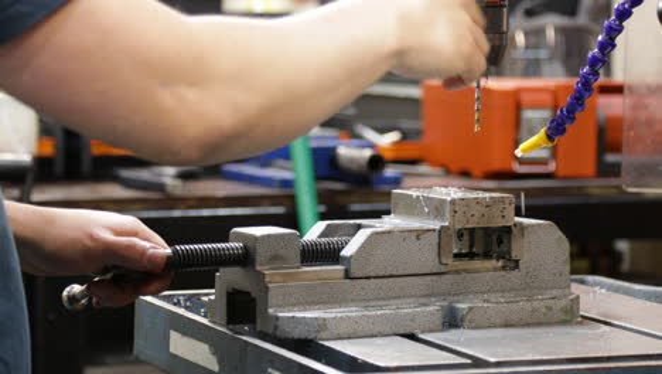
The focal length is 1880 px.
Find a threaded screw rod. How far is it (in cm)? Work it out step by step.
Position in the image: (215, 259)
Edges: (65, 288), (348, 240)
Span in the image = sqrt((348 - 65)**2 + (288 - 240)**2) = 287 px
Physical span ~ 26.7 cm
Depth = focal length * physical span / span in the image = 1880 * 26.7 / 287 = 174.9 cm
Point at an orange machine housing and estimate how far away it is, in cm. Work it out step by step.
Position in the image: (504, 129)
Edges: (423, 123), (597, 135)
Span in the image = sqrt((597 - 423)**2 + (135 - 123)**2) = 174 px
Physical span ~ 29.0 cm
Depth = focal length * physical span / span in the image = 1880 * 29.0 / 174 = 313.3 cm
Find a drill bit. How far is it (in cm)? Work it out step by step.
Position in the image: (477, 106)
Edges: (477, 132), (478, 78)
Span in the image = sqrt((478 - 477)**2 + (132 - 78)**2) = 54 px
Physical span ~ 5.4 cm
Depth = focal length * physical span / span in the image = 1880 * 5.4 / 54 = 188.0 cm
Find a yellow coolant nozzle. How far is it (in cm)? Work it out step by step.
Position in the image: (535, 143)
Edges: (515, 153), (555, 140)
Span in the image = sqrt((555 - 515)**2 + (153 - 140)**2) = 42 px
Physical span ~ 4.1 cm
Depth = focal length * physical span / span in the image = 1880 * 4.1 / 42 = 183.5 cm
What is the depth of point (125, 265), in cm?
181.2
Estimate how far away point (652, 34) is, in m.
1.979
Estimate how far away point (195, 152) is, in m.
1.543
